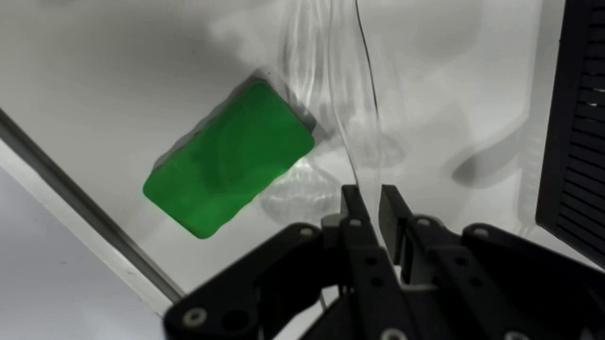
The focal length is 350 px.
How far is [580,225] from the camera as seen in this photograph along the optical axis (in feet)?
0.888

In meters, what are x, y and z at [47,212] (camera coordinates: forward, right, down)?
(0.226, -0.168, 0.027)

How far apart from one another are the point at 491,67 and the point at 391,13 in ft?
0.285

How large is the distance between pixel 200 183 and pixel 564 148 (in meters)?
0.271

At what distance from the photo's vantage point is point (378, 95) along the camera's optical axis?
243 millimetres

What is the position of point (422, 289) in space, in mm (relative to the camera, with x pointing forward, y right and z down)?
(97, 33, 33)

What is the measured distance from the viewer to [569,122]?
258 millimetres

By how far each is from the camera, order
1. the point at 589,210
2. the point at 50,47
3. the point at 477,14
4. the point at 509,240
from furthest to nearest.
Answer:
the point at 589,210 > the point at 477,14 > the point at 50,47 > the point at 509,240

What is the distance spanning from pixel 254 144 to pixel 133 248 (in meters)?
0.121

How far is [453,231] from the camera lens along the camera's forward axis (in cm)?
29.9

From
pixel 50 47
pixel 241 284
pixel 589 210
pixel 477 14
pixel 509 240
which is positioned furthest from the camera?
pixel 589 210

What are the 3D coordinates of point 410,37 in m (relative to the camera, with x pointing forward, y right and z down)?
(0.232, 0.070, -0.090)

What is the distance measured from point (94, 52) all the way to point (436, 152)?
0.240m

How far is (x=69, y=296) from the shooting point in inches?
9.88

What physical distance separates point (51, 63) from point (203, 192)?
11.4cm

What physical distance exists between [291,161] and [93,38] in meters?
0.136

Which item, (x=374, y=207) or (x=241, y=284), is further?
(x=374, y=207)

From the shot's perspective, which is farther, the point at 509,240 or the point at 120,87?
the point at 120,87

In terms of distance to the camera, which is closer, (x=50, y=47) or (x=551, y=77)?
(x=50, y=47)

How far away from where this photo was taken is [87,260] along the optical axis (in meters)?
0.243

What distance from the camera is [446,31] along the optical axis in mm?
235

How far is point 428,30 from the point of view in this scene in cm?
23.3

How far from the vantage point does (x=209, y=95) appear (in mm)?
223
